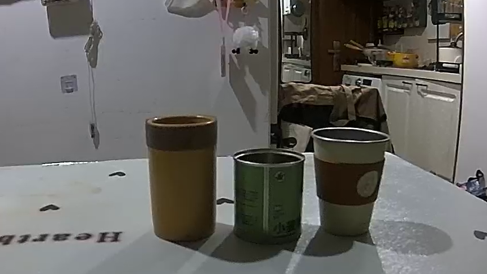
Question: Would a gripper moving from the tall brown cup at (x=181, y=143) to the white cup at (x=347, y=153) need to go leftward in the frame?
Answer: No

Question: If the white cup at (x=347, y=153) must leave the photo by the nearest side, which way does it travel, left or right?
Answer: Right

